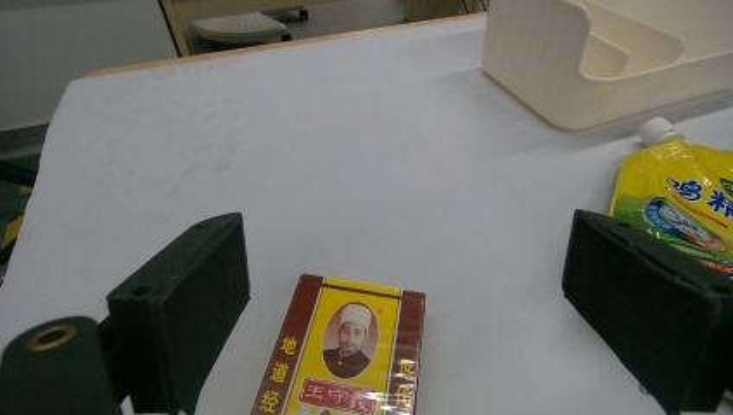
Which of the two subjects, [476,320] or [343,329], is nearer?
[343,329]

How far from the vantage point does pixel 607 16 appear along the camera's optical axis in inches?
12.32

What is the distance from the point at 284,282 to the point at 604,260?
15.7 cm

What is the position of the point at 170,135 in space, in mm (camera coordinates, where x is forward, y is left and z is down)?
(291, 154, -56)

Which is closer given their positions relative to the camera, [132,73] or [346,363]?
[346,363]

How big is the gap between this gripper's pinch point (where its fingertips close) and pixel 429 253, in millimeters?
107

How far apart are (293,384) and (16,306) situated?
0.158 m

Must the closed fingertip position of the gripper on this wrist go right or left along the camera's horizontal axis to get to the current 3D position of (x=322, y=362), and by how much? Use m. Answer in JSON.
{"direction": "left", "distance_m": 0.027}

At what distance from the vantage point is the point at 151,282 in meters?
0.066

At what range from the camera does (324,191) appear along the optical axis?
9.87 inches

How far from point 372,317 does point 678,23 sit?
1.483 ft

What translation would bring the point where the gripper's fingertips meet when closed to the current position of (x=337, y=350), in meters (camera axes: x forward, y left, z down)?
(0.038, 0.021, 0.050)

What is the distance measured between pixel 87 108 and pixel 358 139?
236 millimetres

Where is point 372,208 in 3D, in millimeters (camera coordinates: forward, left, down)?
(240, -3, 0)

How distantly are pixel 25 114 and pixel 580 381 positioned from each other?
1620 mm

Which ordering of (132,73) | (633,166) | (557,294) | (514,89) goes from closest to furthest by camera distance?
1. (557,294)
2. (633,166)
3. (514,89)
4. (132,73)

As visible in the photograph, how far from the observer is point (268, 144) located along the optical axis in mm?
286

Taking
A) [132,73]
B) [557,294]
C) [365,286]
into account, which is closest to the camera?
[365,286]

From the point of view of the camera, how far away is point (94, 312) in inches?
7.40

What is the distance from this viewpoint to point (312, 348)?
152 millimetres

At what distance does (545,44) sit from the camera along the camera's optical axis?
27.5 centimetres

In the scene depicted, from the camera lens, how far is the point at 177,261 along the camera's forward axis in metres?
0.073

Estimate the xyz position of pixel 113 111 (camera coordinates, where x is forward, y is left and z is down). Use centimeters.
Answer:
(31.4, 21.4, -8.1)

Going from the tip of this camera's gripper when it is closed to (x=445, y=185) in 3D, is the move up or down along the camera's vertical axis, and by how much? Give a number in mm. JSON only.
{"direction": "up", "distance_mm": 22}

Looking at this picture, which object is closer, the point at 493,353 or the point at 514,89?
the point at 493,353

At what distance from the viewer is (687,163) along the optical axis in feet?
0.823

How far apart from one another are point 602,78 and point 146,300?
29.6 cm
